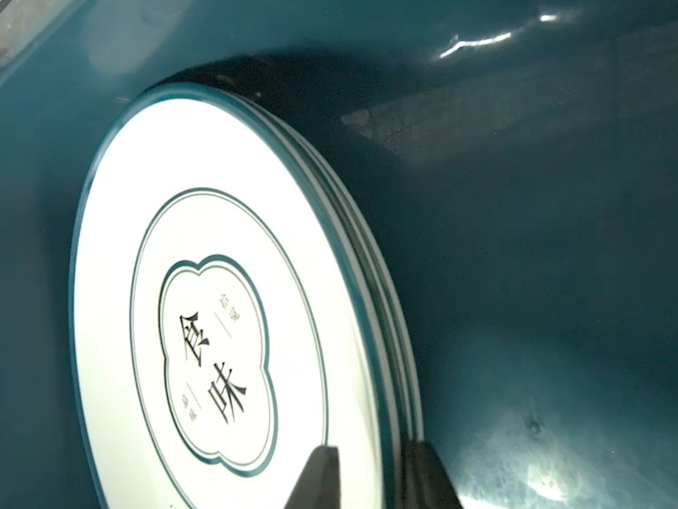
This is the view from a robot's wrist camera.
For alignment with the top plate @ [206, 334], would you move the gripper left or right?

Left!

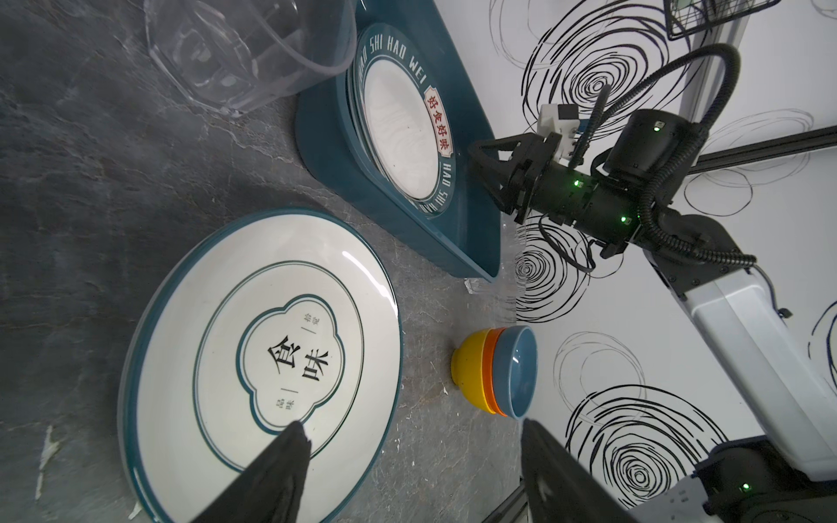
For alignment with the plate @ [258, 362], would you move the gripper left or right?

Left!

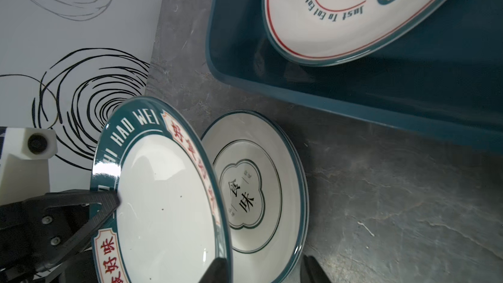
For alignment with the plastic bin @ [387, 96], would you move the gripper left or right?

Right!

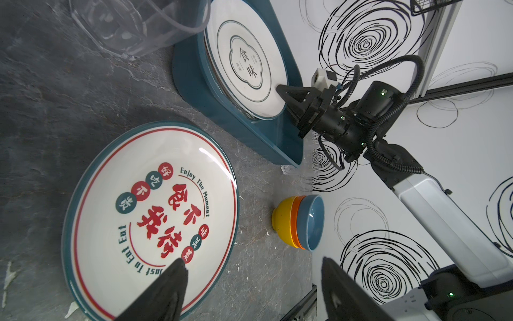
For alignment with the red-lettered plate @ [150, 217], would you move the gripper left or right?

Left!

